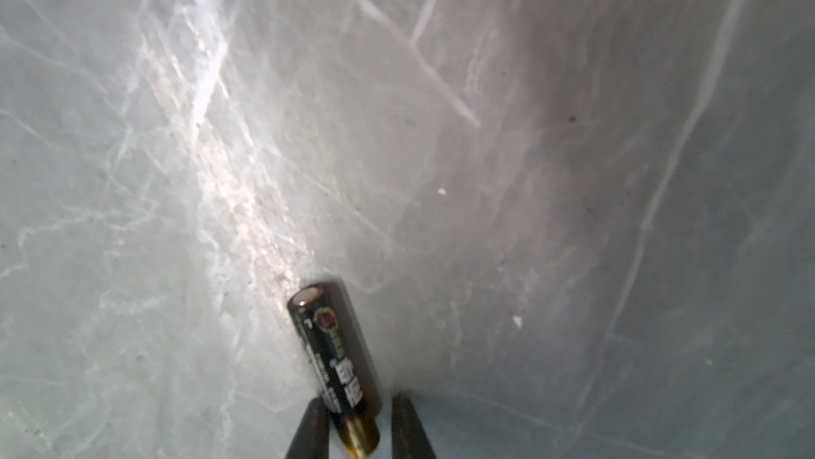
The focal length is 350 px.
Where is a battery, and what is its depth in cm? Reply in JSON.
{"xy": [320, 327], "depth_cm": 8.4}
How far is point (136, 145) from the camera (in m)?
0.08
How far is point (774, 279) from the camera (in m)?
0.08
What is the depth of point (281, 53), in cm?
7.3
